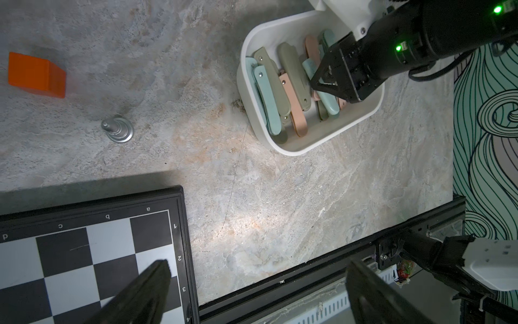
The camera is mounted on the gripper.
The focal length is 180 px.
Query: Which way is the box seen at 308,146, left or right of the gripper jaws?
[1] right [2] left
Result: [1] right
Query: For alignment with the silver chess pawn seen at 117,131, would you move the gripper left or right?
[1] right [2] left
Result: [2] left
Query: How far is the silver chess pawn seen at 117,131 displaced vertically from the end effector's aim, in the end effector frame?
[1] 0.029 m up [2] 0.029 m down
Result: [1] 0.029 m up
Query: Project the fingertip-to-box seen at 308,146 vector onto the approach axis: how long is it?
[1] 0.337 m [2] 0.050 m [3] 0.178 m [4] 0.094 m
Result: [3] 0.178 m
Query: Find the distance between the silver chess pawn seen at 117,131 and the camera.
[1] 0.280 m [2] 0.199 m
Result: [2] 0.199 m
